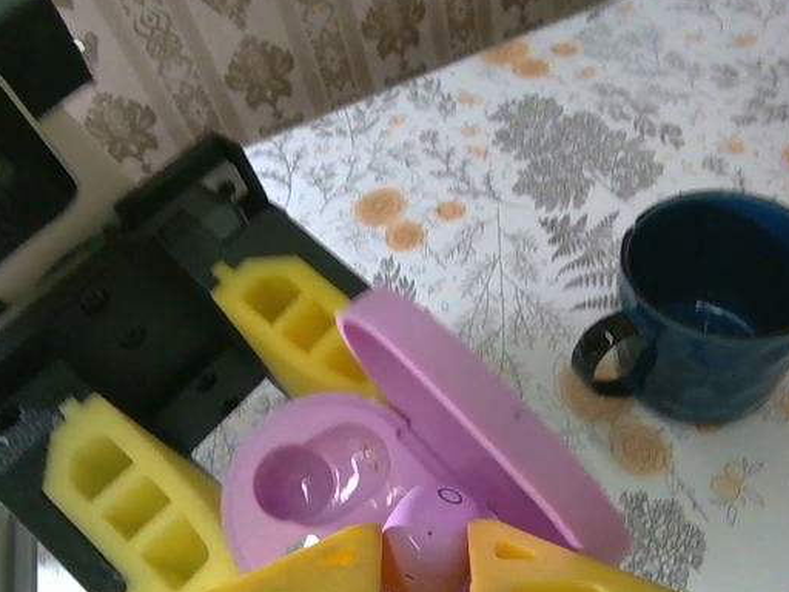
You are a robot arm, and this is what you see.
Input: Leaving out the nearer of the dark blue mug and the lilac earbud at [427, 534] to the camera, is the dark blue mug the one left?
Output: yes
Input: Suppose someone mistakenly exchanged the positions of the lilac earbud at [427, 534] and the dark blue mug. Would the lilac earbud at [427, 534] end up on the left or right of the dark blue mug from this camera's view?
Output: right
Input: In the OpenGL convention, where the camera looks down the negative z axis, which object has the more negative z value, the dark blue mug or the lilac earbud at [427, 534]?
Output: the dark blue mug
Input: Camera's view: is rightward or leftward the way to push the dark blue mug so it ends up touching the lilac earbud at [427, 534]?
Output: leftward
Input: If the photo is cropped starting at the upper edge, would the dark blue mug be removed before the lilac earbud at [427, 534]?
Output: yes
